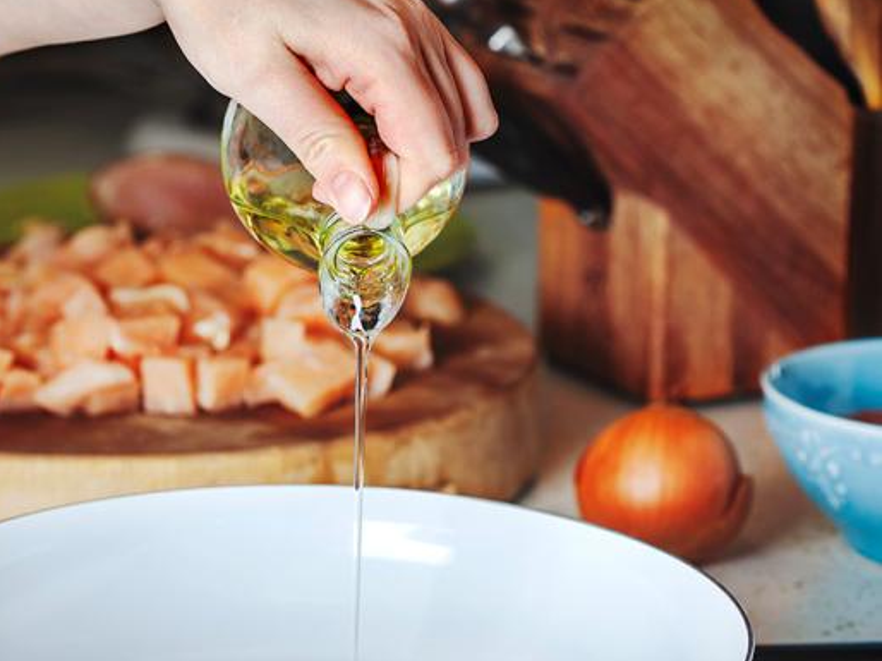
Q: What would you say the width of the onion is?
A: 7.6 centimetres
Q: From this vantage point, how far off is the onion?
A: 117.1 centimetres
